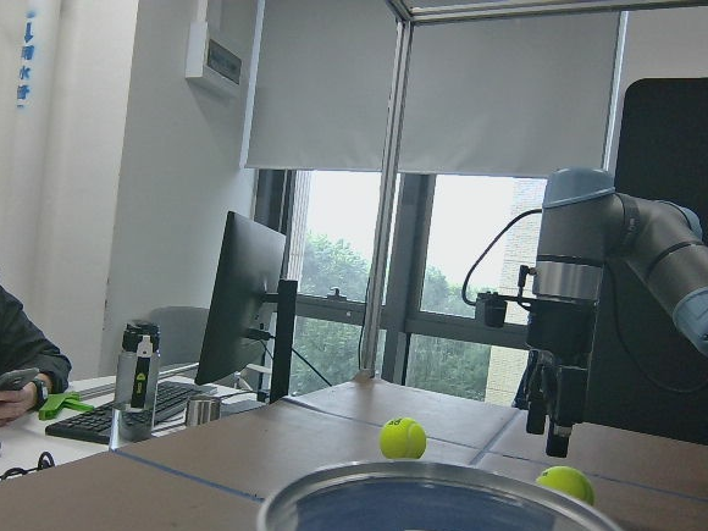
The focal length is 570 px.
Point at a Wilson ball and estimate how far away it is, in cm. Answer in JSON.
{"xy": [403, 436], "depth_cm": 77.5}
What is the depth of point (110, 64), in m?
2.207
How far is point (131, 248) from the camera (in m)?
2.310
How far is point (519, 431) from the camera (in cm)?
108.0
